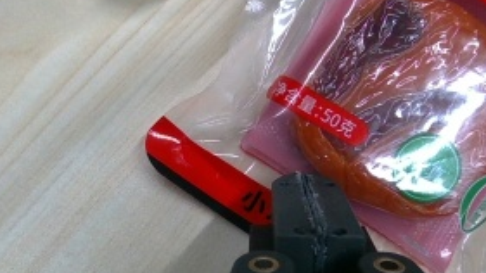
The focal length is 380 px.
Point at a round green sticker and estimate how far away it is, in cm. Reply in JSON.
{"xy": [426, 171], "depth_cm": 11.0}
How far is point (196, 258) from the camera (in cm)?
11.0
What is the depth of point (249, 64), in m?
0.13
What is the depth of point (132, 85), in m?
0.12
